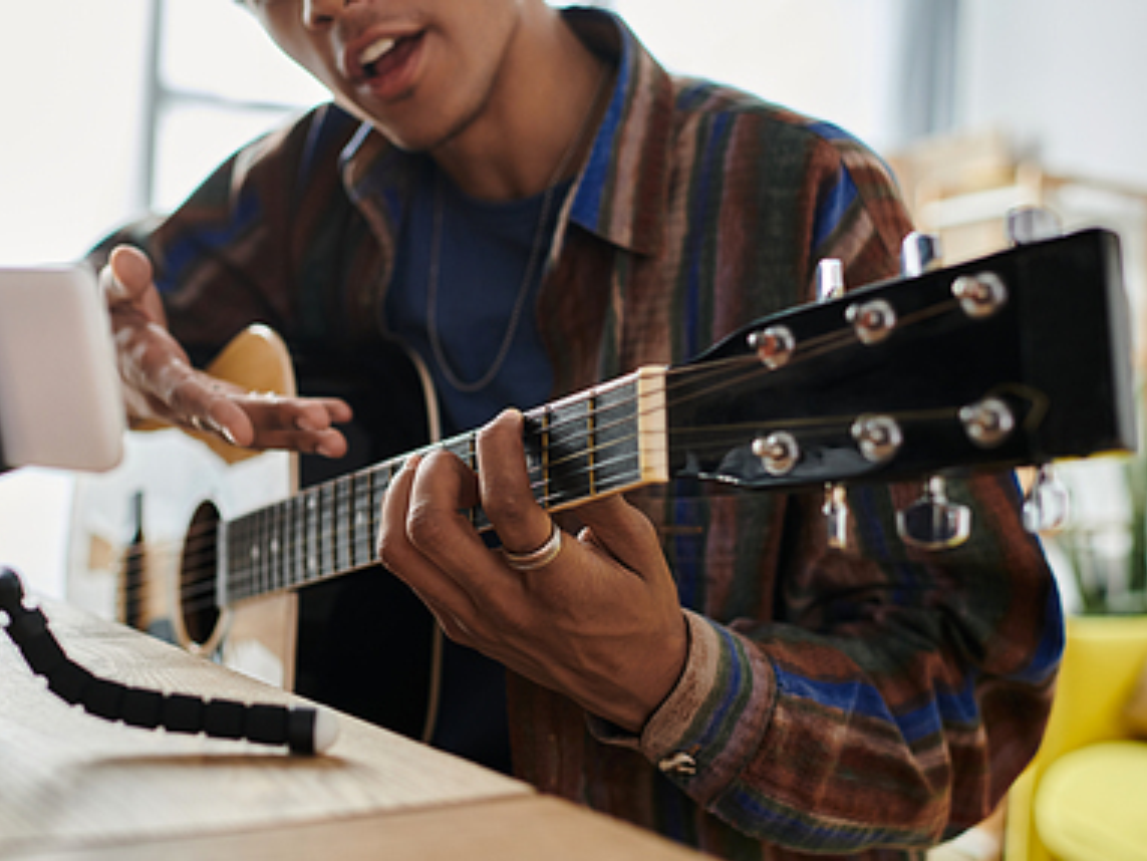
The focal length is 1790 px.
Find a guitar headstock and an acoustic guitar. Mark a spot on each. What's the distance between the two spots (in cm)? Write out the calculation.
Guitar headstock: pixel (922, 374), depth ~ 75.2 cm
Acoustic guitar: pixel (612, 438), depth ~ 86.4 cm
Offset across the image ~ 12.7 cm
Depth offset = 86.4 - 75.2 = 11.2 cm
Distance = sqrt(offset across the image**2 + depth offset**2) = sqrt(12.7**2 + 11.2**2) = 16.9 cm
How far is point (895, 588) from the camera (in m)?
1.063
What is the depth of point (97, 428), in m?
0.705
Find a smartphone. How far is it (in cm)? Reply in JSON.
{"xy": [16, 359], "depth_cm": 71.3}
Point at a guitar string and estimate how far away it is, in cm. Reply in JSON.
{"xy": [582, 453], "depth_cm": 88.0}
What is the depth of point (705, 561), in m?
1.096
